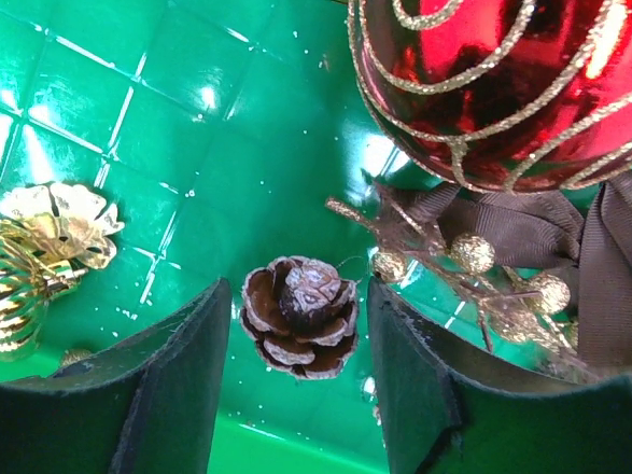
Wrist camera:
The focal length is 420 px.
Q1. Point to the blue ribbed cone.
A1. not visible

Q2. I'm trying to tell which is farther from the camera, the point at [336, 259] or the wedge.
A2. not visible

